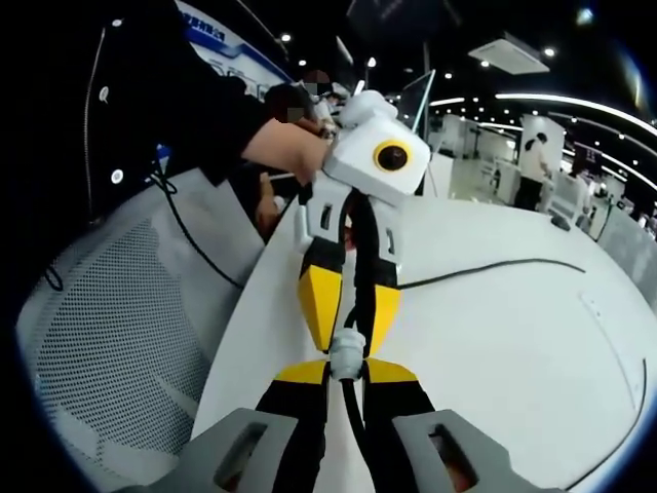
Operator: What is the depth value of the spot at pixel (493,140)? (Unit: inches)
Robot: 144.6 in.
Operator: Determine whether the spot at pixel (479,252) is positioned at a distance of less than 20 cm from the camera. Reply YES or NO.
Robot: NO.
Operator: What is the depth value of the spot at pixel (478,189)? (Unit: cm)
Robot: 347.1 cm.
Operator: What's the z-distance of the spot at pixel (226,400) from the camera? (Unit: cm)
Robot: 13.7 cm.
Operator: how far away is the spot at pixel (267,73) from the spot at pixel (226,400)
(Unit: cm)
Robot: 343.3 cm.
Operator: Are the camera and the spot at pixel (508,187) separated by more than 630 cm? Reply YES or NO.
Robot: NO.
